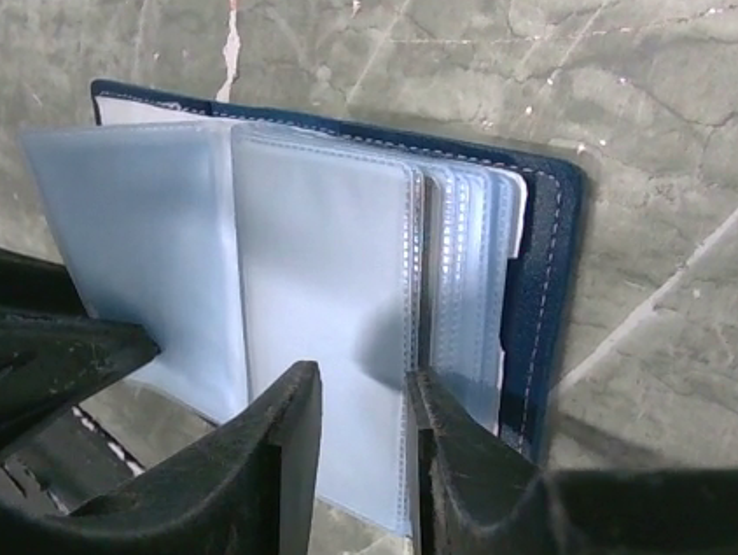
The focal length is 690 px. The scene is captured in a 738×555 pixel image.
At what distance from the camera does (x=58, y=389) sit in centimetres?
20.5

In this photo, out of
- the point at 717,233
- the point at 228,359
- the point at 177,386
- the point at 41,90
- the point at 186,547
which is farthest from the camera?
the point at 41,90

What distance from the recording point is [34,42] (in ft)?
0.796

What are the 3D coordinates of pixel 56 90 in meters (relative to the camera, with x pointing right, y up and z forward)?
(-0.108, 0.065, 0.241)

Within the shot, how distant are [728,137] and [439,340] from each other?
6.9cm

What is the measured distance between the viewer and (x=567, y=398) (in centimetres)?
14.2

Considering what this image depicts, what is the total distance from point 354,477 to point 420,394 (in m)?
0.067

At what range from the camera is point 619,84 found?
120 millimetres

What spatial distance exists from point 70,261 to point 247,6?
95mm

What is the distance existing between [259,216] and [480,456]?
0.100 meters

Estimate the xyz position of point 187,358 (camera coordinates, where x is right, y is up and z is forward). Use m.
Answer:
(-0.055, -0.025, 0.212)

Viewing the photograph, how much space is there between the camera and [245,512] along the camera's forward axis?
0.079m

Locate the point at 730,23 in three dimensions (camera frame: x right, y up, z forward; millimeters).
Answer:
(57, 40, 106)

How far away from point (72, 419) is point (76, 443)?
0.043 ft

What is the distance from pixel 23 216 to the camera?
0.285 meters

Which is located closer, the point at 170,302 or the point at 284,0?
the point at 284,0

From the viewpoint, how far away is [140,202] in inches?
7.44

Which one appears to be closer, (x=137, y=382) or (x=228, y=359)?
(x=228, y=359)

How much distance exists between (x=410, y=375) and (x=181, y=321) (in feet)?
0.304

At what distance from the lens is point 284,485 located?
10.5 cm

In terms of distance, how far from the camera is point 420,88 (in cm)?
14.6

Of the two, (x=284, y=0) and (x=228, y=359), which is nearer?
(x=284, y=0)

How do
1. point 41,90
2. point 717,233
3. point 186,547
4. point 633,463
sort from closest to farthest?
point 186,547 < point 717,233 < point 633,463 < point 41,90
